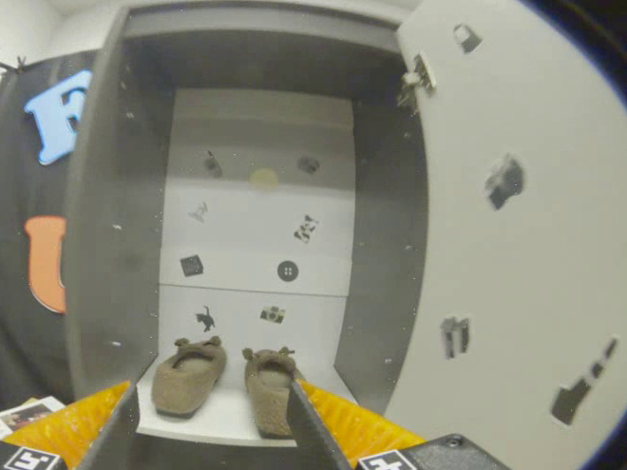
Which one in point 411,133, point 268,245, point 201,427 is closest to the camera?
point 201,427

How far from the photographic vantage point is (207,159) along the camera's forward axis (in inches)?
20.89

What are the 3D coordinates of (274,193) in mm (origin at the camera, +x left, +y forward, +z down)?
(69, 552, -87)

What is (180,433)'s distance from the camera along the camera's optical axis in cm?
25.5

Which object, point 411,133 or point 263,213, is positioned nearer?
point 411,133

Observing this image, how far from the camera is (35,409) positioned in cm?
35.0

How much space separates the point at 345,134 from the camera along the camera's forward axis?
23.60 inches

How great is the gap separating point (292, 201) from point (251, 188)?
0.079 m

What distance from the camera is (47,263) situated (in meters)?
0.546

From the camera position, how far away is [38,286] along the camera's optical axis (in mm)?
532

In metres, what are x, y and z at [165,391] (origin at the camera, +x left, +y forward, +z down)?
(0.155, 0.273, 0.205)

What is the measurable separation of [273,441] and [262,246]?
1.202ft

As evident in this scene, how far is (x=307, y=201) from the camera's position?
1.855 feet

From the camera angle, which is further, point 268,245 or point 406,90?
point 268,245

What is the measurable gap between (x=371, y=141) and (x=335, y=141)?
0.100m

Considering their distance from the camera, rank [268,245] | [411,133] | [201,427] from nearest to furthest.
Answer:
[201,427]
[411,133]
[268,245]

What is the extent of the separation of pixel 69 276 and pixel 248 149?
41.9 cm

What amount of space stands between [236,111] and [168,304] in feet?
1.475

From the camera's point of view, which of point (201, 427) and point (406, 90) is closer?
point (201, 427)

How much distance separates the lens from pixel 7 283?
500 mm

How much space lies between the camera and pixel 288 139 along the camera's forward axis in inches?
22.44

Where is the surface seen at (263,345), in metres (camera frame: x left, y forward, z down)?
(0.083, 0.526, 0.232)

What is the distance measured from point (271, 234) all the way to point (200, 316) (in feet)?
0.701
